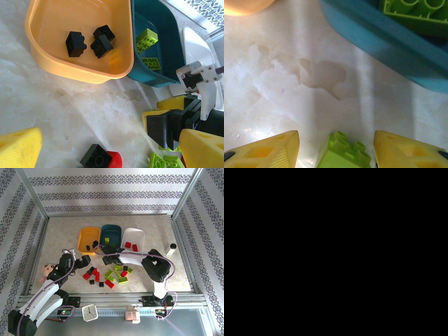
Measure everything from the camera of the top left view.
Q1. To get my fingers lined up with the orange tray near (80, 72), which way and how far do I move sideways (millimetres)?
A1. It's 41 millimetres left.

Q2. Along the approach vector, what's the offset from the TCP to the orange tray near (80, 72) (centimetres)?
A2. Approx. 10.5 centimetres.

